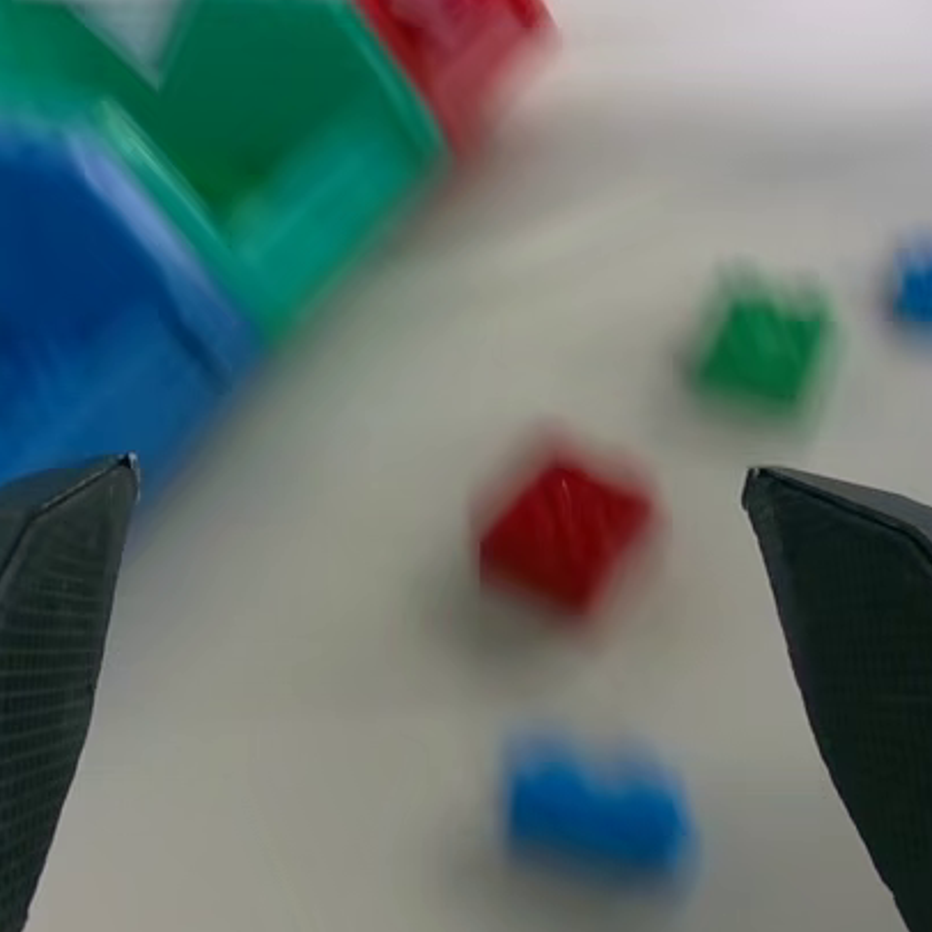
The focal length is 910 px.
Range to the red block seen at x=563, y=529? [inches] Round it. Maybe 8 in.
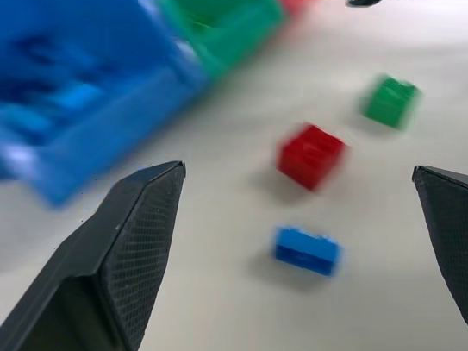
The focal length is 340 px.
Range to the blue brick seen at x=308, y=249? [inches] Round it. Maybe 6 in.
